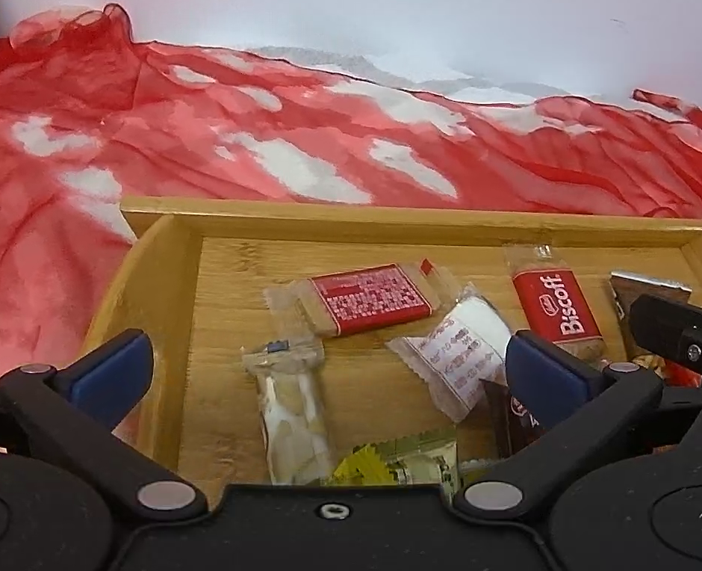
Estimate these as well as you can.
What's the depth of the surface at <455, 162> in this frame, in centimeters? The depth is 36.9 cm.
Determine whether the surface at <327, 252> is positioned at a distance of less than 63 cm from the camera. Yes
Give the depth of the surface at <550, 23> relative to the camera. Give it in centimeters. Roughly 49.5 cm from the viewpoint.
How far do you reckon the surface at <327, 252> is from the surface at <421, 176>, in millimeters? That's roughly 107 mm.
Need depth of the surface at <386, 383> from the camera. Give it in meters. About 0.234 m from the camera.
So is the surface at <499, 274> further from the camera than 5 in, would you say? Yes
